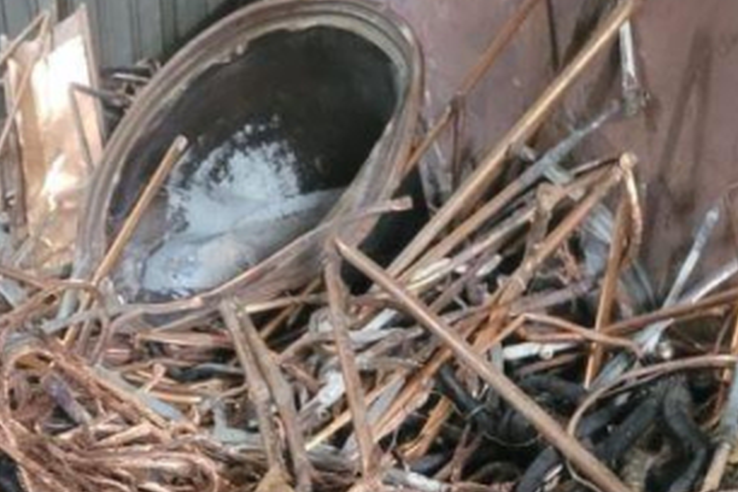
Query: Please report the distance between the lens and the thin metal rod at [517, 133]. Measure in feet.
Result: Approximately 8.0 ft.
